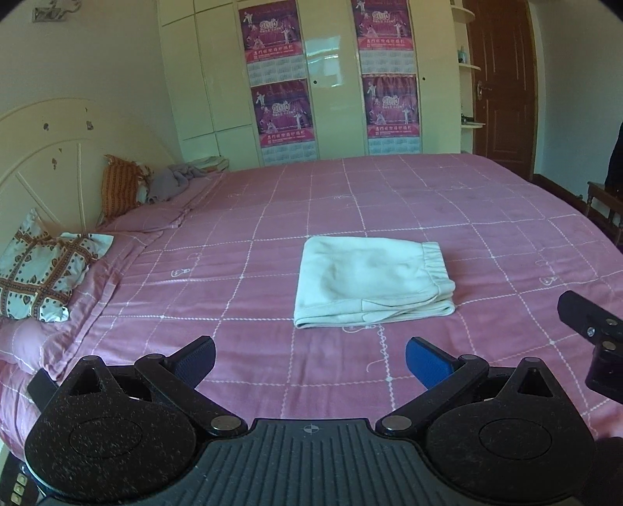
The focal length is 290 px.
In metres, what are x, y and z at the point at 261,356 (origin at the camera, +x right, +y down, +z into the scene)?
(-0.082, 0.146, 0.462)

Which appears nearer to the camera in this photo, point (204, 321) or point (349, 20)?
point (204, 321)

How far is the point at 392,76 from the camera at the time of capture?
1615 mm

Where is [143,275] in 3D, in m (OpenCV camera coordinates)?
(-0.484, 0.020, 0.744)

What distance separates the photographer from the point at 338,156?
198.1 cm

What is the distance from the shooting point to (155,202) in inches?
46.96

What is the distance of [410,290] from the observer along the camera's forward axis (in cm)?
50.1

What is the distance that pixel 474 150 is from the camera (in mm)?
2277

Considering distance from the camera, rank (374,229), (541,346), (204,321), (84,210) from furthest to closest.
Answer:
(84,210), (374,229), (204,321), (541,346)

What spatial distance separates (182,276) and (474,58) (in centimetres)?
277.7

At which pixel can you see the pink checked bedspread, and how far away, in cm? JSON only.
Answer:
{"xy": [253, 272], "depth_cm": 68.4}

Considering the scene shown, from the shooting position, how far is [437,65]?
1529mm

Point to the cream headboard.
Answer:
(42,155)

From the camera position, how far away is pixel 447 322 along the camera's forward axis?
0.458 metres

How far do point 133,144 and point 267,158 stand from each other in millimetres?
982

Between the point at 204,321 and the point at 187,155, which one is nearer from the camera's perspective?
the point at 204,321

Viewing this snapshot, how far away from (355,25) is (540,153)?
2.326 m

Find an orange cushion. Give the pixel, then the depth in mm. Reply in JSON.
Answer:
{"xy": [120, 187], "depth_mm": 1061}

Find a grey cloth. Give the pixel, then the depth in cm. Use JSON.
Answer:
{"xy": [175, 179], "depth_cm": 130.6}

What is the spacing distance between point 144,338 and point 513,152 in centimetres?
322.7

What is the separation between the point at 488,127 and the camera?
2134mm
